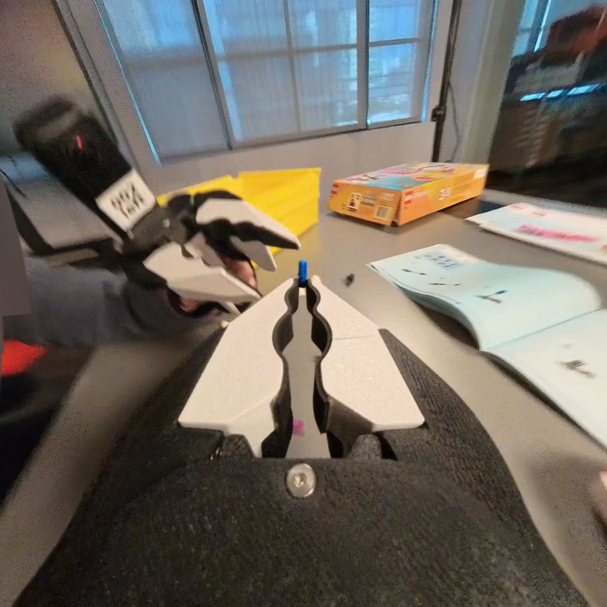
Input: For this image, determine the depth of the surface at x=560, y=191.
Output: Roughly 260.2 cm.
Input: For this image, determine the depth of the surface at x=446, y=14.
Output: Roughly 251.7 cm.
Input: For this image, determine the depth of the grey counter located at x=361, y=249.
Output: Roughly 40.9 cm.
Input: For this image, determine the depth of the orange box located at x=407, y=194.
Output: Roughly 43.8 cm.
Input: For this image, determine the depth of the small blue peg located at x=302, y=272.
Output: Roughly 14.1 cm.
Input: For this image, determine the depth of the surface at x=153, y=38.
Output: Roughly 211.0 cm.
